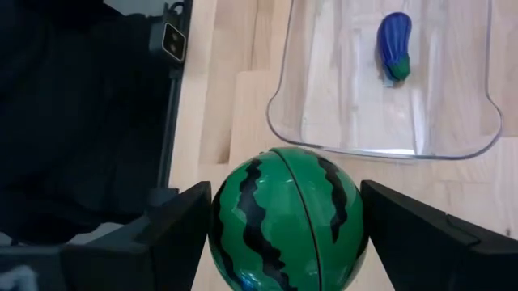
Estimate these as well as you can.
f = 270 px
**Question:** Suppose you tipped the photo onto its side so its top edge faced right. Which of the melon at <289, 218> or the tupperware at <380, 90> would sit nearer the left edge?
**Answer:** the melon

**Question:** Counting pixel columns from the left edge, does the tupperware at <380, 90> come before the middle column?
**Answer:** no

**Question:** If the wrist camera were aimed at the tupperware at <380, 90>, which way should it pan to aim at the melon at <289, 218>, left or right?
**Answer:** left

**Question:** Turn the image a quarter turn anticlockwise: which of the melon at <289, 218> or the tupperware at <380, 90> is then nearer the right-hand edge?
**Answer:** the melon

